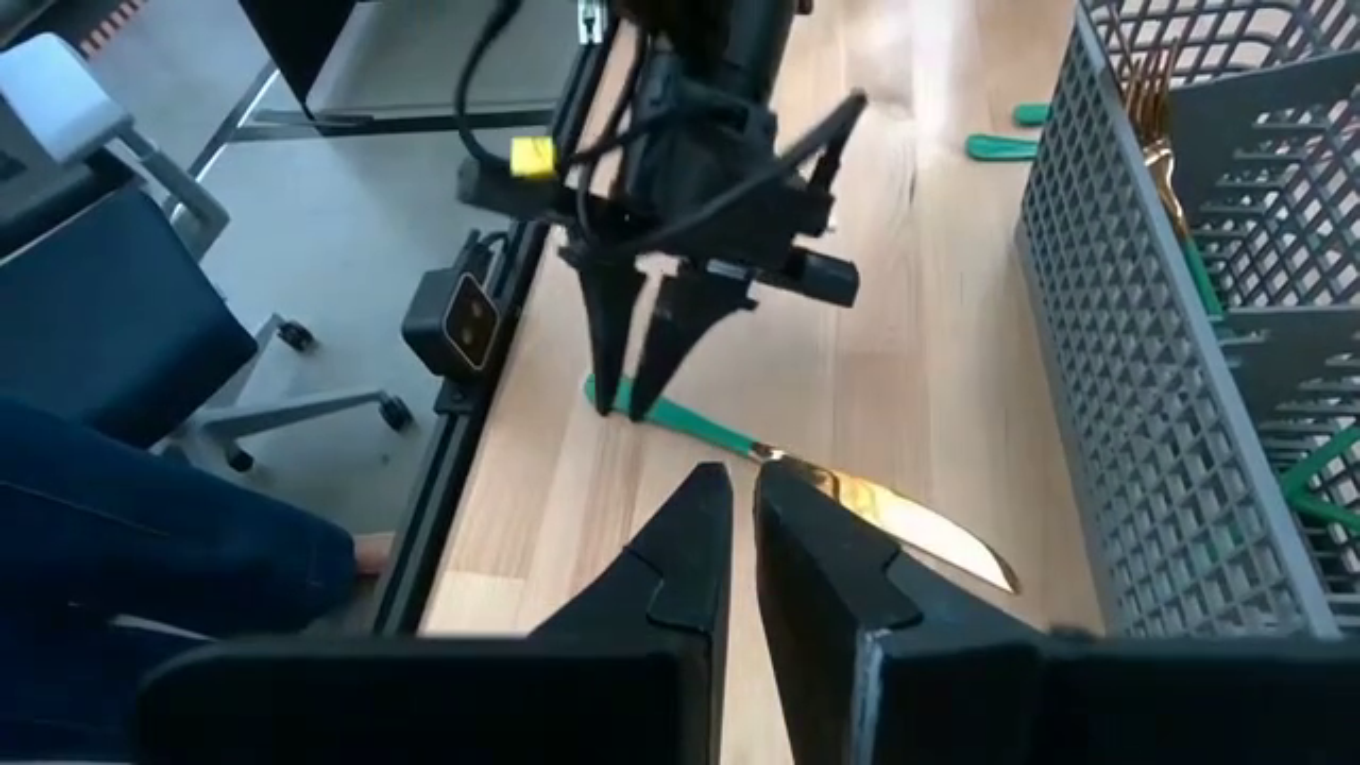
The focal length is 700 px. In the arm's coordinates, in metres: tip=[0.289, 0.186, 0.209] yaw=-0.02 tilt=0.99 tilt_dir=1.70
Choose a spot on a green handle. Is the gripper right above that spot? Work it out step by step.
Green handle: pixel (691, 426)
Going straight down, the gripper lands at: (817, 728)
Gap right in the picture ≈ -0.048 m
Gap up in the picture ≈ 0.143 m
Picture right, in the arm's axes = (cos(yaw), sin(yaw)) = (cos(-0.02), sin(-0.02)) = (1.000, -0.020)
Picture up, in the arm's axes = (-sin(yaw), cos(yaw)) = (0.020, 1.000)
Move = gap right × picture right + gap up × picture up = -0.048 × (1.000, -0.020) + 0.143 × (0.020, 1.000) = (-0.045, 0.144) m
Goal = tip + move = (0.289, 0.186) + (-0.045, 0.144) = (0.244, 0.330) m
Distance to move = √((-0.045)² + 0.144²) = 0.151 m
Lined up (within 0.02 m)? 0.151 ≥ 0.02, so no
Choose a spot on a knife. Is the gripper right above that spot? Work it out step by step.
Knife: pixel (919, 528)
Going straight down, the gripper lands at: (817, 728)
Gap right in the picture ≈ 0.055 m
Gap up in the picture ≈ 0.081 m
Picture right, in the arm's axes = (cos(yaw), sin(yaw)) = (cos(-0.02), sin(-0.02)) = (1.000, -0.020)
Picture up, in the arm's axes = (-sin(yaw), cos(yaw)) = (0.020, 1.000)
Move = gap right × picture right + gap up × picture up = 0.055 × (1.000, -0.020) + 0.081 × (0.020, 1.000) = (0.057, 0.080) m
Goal = tip + move = (0.289, 0.186) + (0.057, 0.080) = (0.346, 0.266) m
Distance to move = √(0.057² + 0.080²) = 0.098 m
Lined up (within 0.02 m)? 0.098 ≥ 0.02, so no
